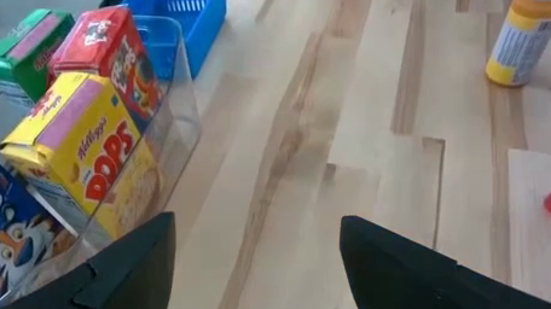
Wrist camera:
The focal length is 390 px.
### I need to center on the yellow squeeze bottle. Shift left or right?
right

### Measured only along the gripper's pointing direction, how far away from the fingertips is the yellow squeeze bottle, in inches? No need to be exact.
around 8 in

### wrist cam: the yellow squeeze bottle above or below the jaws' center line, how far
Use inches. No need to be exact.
up 2 in

